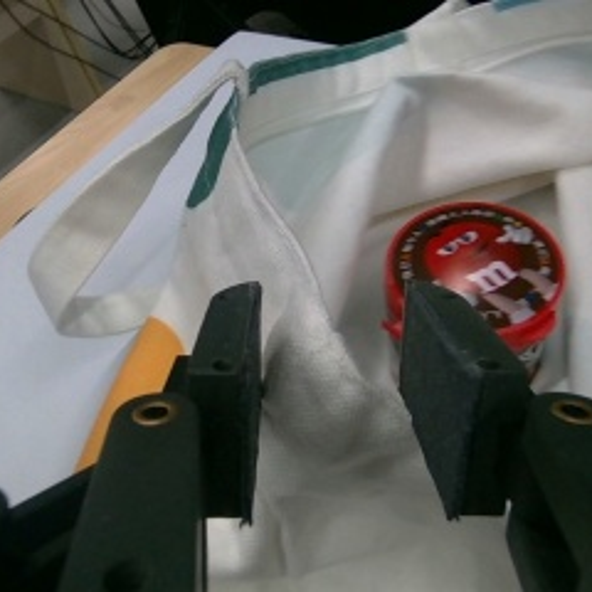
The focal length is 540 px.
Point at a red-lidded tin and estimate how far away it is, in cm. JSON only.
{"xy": [472, 247], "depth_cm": 19.8}
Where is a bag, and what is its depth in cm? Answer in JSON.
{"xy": [534, 104], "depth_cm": 24.4}
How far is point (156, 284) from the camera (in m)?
0.32
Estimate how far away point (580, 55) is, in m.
0.24
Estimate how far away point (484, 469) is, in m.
0.07
